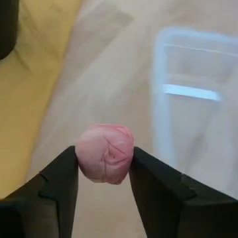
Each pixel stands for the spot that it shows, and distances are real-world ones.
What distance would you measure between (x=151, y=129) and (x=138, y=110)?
2.4cm

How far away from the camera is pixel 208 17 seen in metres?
0.32

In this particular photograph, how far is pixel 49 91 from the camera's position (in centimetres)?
21.0

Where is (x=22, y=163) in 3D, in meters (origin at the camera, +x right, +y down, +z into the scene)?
(-0.083, 0.039, 0.176)

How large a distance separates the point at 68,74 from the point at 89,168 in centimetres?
15.6

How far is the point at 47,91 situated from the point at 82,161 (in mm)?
135

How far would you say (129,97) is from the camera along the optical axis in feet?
0.78

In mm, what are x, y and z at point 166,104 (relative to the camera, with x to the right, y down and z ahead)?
(51, -16, 246)

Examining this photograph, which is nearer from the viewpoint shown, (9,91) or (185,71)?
(9,91)

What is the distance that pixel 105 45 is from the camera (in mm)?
257

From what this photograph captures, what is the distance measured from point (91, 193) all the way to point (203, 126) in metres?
0.14

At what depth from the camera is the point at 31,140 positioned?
186 millimetres

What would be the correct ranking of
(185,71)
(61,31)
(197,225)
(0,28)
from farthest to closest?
(185,71)
(61,31)
(0,28)
(197,225)

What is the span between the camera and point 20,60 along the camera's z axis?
215 mm

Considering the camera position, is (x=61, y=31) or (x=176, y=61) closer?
(x=61, y=31)

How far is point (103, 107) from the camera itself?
0.22 m

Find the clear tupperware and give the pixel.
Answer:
(217, 113)

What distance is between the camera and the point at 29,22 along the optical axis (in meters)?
0.23
